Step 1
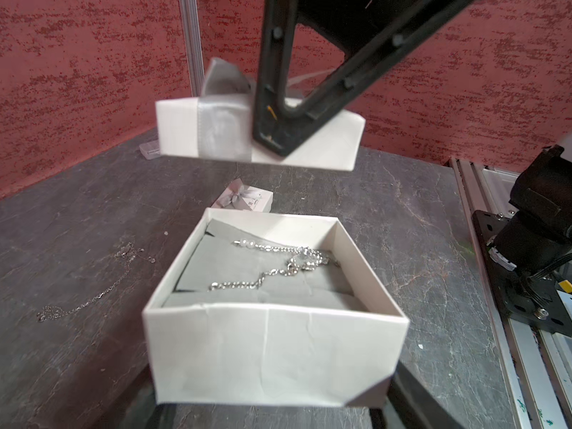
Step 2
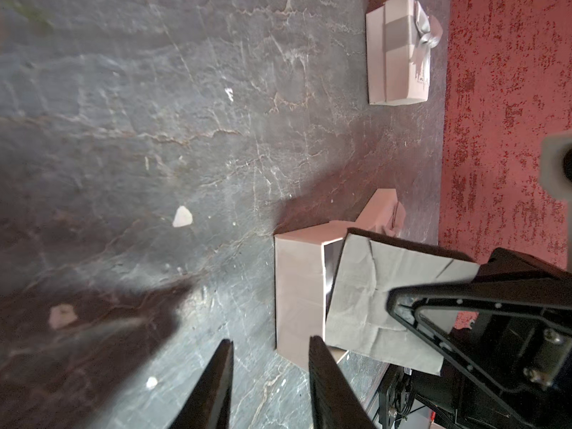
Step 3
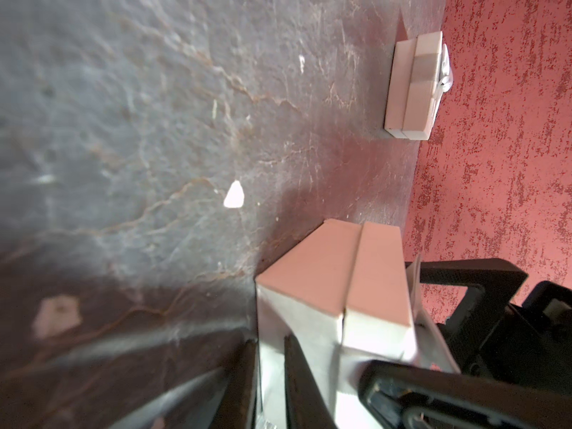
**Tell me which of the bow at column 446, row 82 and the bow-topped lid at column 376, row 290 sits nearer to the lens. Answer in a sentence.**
In this photo, of the bow at column 446, row 82 and the bow-topped lid at column 376, row 290, the one closer to the camera is the bow-topped lid.

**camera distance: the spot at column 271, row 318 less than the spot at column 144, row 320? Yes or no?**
no

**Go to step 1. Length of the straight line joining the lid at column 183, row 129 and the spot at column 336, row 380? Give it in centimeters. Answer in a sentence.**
The straight-line distance between the lid at column 183, row 129 and the spot at column 336, row 380 is 9.2 centimeters.

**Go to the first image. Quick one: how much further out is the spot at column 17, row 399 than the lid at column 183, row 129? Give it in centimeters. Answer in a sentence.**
Relative to the camera, the spot at column 17, row 399 is deeper than the lid at column 183, row 129 by 10.6 centimeters.

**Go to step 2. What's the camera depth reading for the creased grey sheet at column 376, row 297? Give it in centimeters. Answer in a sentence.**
The creased grey sheet at column 376, row 297 appears at a camera distance of 14.3 centimeters.

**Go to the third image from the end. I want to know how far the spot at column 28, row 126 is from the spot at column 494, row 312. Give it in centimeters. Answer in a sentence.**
A string stretched from the spot at column 28, row 126 to the spot at column 494, row 312 would measure 74.9 centimeters.

